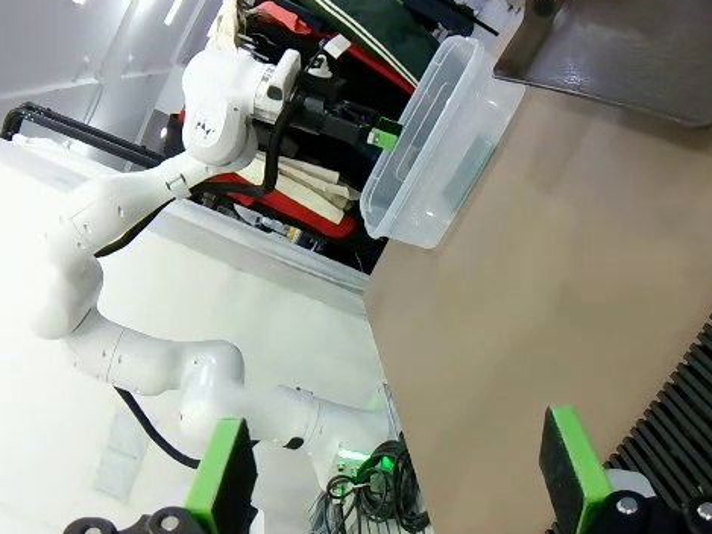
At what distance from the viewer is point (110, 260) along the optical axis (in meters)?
1.864

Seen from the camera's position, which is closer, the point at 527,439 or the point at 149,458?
the point at 527,439

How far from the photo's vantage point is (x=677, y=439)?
0.961 feet

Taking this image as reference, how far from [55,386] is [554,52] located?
227.2 centimetres

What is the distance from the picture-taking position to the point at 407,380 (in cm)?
74.5

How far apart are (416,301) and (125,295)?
1.452m

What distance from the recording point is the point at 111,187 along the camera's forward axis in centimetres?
73.9

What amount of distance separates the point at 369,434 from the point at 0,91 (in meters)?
2.583

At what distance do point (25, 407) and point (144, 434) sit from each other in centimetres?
58.3

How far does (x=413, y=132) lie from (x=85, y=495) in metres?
2.444

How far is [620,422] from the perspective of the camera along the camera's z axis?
0.364m

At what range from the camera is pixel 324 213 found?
6.910 feet

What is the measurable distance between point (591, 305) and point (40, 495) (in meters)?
2.855

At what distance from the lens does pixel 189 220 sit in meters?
2.066

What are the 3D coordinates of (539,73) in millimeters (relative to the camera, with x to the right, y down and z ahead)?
(209, -223, 580)

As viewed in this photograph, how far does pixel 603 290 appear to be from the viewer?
446mm

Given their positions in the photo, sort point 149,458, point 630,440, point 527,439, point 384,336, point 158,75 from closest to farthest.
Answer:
point 630,440
point 527,439
point 384,336
point 149,458
point 158,75

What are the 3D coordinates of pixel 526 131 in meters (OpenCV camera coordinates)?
(0.229, -0.185, 0.704)

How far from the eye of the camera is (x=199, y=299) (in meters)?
1.961

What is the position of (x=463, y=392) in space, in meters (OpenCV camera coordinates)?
(0.119, 0.140, 0.595)

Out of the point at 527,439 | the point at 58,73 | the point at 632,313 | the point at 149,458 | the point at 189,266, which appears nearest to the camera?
the point at 632,313

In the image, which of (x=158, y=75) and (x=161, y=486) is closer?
(x=161, y=486)

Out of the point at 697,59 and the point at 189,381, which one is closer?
the point at 697,59
